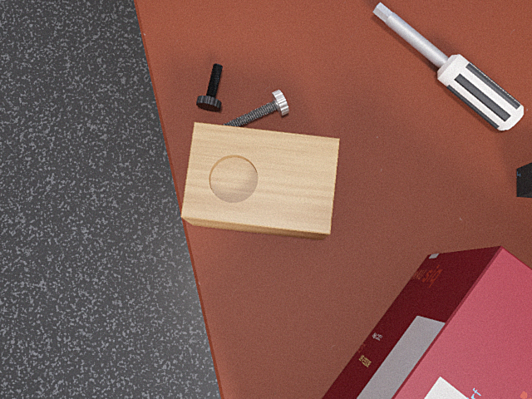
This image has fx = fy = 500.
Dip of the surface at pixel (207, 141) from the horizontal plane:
0 degrees
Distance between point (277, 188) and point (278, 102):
6.2 cm
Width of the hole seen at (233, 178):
2.4 cm
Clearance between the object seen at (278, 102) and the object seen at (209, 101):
0.7 cm
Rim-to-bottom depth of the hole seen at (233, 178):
0.6 cm
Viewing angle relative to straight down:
9 degrees
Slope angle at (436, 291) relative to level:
90 degrees
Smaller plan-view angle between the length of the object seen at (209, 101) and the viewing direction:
12 degrees
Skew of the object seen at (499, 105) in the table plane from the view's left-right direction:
42 degrees
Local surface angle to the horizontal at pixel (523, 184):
90 degrees
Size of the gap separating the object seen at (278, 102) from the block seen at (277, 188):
0.4 cm
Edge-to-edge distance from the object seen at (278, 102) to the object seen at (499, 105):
7.4 cm
